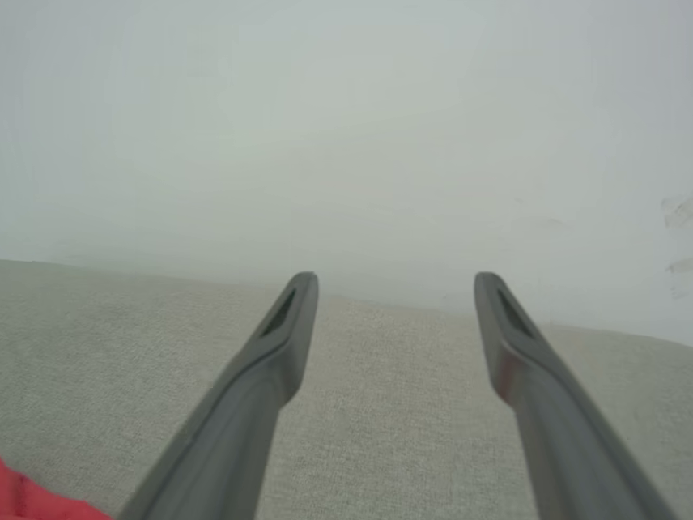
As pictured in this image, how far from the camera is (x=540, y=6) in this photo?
460mm

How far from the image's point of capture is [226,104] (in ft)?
2.049

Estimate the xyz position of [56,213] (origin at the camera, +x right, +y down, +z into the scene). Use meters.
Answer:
(-0.559, -0.090, 0.815)

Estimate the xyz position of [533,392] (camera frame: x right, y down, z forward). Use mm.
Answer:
(35, 25, 70)

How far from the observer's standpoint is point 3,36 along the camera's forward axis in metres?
0.683

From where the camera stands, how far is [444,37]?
0.504 m

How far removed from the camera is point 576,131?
502 mm

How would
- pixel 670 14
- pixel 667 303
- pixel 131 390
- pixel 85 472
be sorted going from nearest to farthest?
pixel 85 472
pixel 131 390
pixel 670 14
pixel 667 303

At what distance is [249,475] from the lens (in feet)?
0.226

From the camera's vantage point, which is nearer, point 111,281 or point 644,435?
point 644,435

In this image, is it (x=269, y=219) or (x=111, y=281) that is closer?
(x=111, y=281)

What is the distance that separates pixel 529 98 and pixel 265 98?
0.378m

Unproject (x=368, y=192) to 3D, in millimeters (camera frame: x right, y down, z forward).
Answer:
(35, -106, 620)

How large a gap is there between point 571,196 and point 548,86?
15.6 centimetres

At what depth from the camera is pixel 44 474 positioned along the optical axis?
0.920 feet

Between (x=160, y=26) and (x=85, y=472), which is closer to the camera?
(x=85, y=472)

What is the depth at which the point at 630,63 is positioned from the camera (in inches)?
17.87

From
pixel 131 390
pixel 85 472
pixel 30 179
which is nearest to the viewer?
pixel 85 472

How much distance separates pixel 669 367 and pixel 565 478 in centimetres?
43.5

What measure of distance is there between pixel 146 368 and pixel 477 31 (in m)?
0.537

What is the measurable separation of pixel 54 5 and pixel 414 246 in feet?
2.202

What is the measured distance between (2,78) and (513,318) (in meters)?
0.950

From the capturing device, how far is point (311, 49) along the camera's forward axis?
0.558 metres
